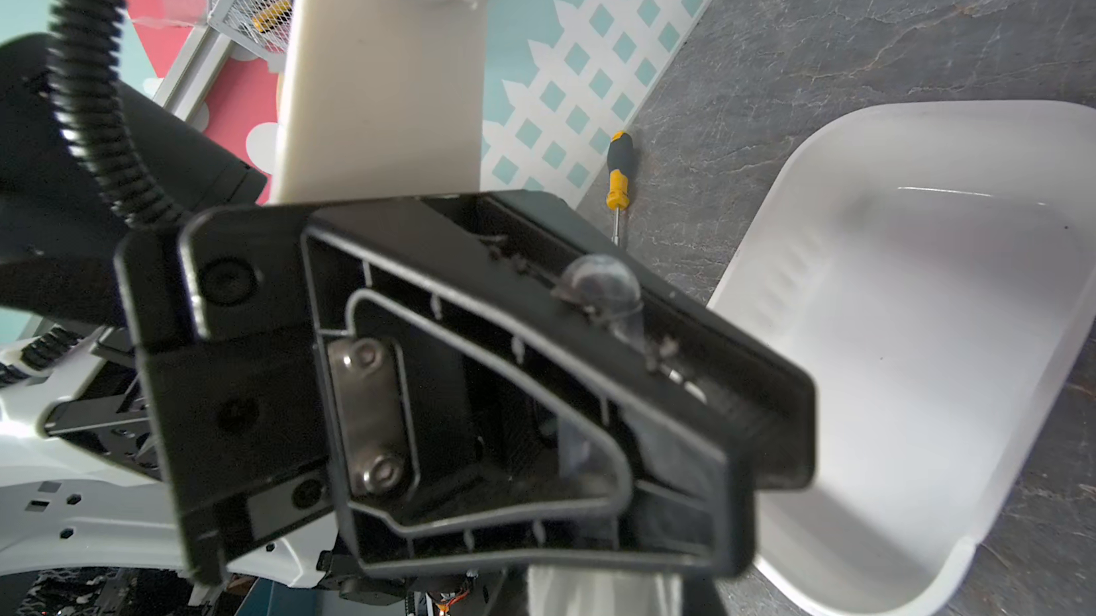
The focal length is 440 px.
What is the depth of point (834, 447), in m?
0.268
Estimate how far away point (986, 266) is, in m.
0.251
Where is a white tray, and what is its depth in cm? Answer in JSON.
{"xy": [930, 257], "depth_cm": 27.3}
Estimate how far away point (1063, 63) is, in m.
0.269
